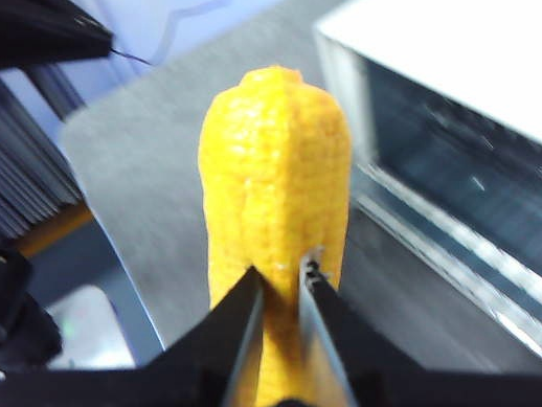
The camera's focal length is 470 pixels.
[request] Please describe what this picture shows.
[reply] A yellow object resembling an ear of corn is held between the dark tips of a gripper, with a grey surface and a white-edged object with a dark panel blurred in the background.
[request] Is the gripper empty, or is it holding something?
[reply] The gripper is holding something between its tips.
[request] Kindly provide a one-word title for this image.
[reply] Corn
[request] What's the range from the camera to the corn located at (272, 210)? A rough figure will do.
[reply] 5 inches
